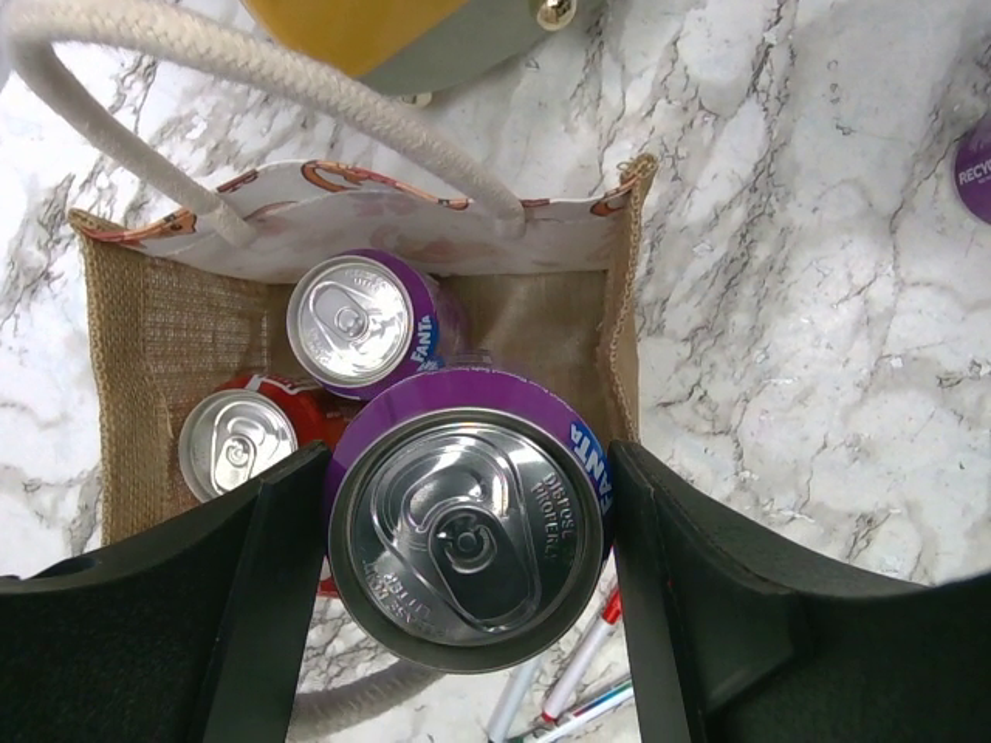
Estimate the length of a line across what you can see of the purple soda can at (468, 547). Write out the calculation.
True size ≈ 6.1 cm
Edge pixels: (468, 367), (468, 672)
Size in pixels = 672 - 367 = 305 px
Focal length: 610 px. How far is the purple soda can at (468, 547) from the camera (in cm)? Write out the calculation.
Depth = focal length × true size / size in pixels = 610 × 6.1 / 305 = 12.2 cm
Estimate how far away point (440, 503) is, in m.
0.12
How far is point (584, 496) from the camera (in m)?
0.12
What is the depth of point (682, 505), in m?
0.10
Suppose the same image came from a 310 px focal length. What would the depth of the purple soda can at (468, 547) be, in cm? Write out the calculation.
Depth = focal length × true size / size in pixels = 310 × 6.1 / 305 = 6.2 cm
